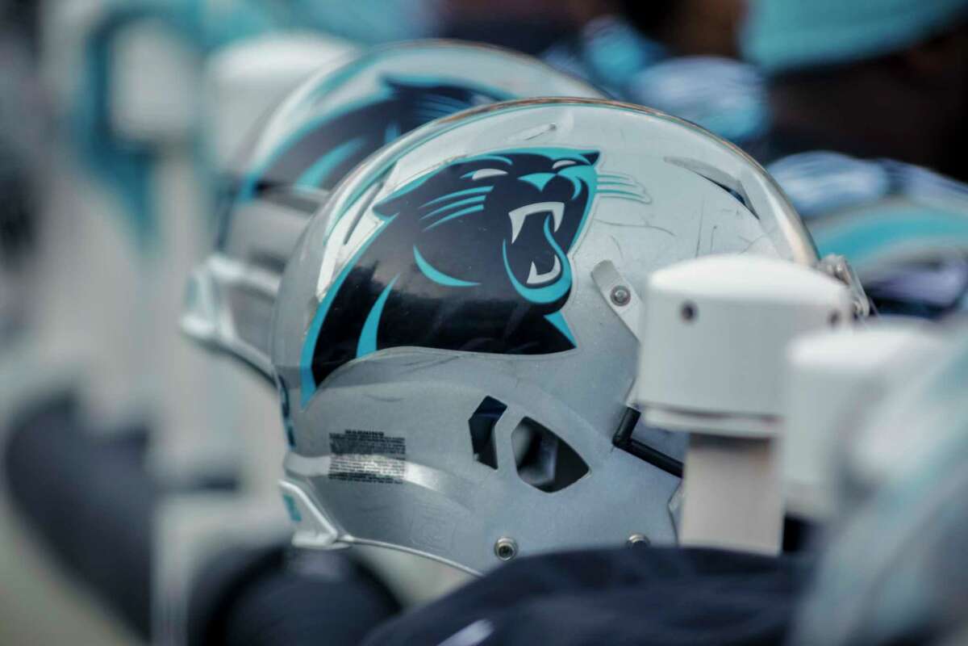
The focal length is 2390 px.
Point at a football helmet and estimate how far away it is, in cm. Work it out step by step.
Pixel: (499, 327)
Opposite edges: (310, 544), (682, 122)
Size in the image = √((682 − 310)² + (544 − 122)²) = 563 px
Real size ≈ 27.6 cm
Distance from the camera = focal length × real size / size in the image = 2390 × 27.6 / 563 = 117.2 cm
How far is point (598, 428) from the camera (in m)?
1.155
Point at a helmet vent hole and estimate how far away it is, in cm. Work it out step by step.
Pixel: (545, 458)
Opposite edges: (514, 430), (573, 484)
Size in the image = √((573 − 514)² + (484 − 430)²) = 80 px
Real size ≈ 4.0 cm
Distance from the camera = focal length × real size / size in the image = 2390 × 4.0 / 80 = 119.5 cm
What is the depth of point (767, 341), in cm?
97.9
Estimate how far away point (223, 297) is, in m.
1.554
